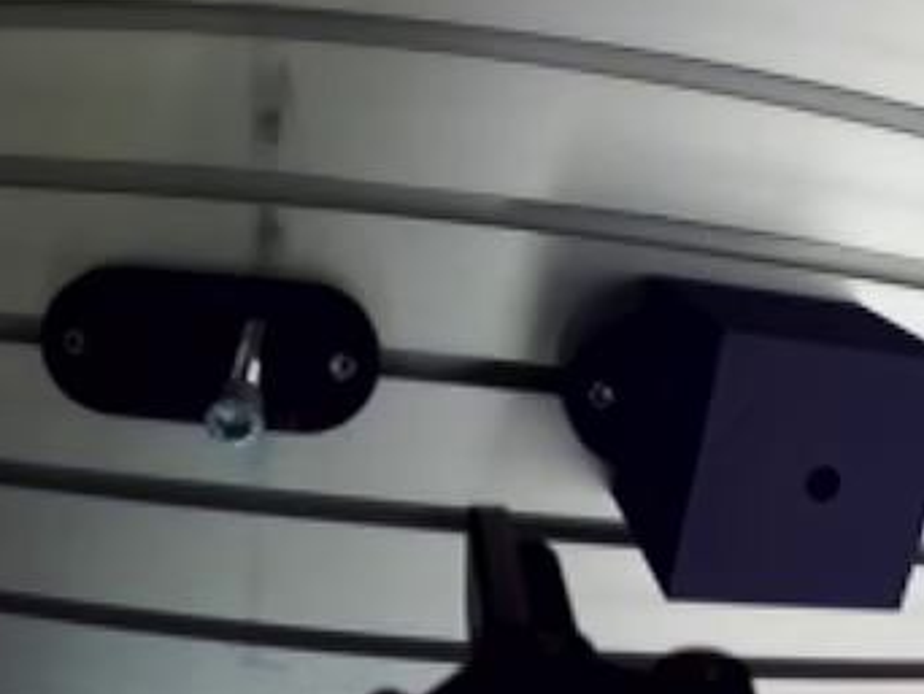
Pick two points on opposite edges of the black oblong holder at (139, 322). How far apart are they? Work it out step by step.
True span ≈ 10.4 cm
Opposite edges: (41, 331), (377, 364)
Apparent span = sqrt((377 - 41)^2 + (364 - 331)^2) = 338 px
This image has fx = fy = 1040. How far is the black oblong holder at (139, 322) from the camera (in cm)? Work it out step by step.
Distance from the camera = focal length * true span / apparent span = 1040 * 10.4 / 338 = 32.0 cm
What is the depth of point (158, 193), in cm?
30.3
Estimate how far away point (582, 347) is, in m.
0.32
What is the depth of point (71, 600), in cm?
35.1
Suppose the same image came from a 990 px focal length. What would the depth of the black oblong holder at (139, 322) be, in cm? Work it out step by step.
Distance from the camera = focal length * true span / apparent span = 990 * 10.4 / 338 = 30.5 cm
